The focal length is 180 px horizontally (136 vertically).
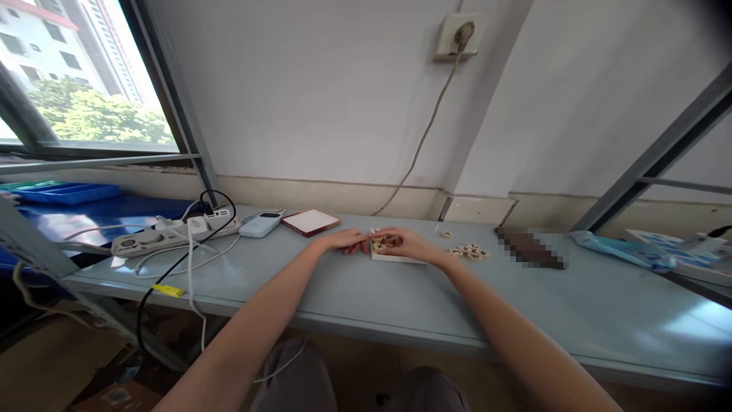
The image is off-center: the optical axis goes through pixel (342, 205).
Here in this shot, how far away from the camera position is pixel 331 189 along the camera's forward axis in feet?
2.077

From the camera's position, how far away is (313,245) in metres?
0.331

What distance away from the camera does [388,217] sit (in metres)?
0.630

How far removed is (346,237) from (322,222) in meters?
0.140

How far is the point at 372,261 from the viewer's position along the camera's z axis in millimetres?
371

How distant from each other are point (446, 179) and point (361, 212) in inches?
12.20

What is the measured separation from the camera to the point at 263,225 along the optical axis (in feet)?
1.492

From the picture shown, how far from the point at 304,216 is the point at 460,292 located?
15.85 inches

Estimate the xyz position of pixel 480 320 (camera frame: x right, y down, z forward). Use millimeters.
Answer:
(184, 205, 241)

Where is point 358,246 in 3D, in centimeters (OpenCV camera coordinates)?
(3.7, 12.5, 40.1)

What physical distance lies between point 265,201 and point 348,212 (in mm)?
316

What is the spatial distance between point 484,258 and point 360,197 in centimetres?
38.4

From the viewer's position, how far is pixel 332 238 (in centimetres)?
35.3

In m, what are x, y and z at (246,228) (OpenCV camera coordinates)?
(-0.233, 0.079, 0.439)

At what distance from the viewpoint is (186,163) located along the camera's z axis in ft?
2.119

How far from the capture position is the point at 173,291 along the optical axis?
28.8 centimetres

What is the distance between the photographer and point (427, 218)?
62.6 cm
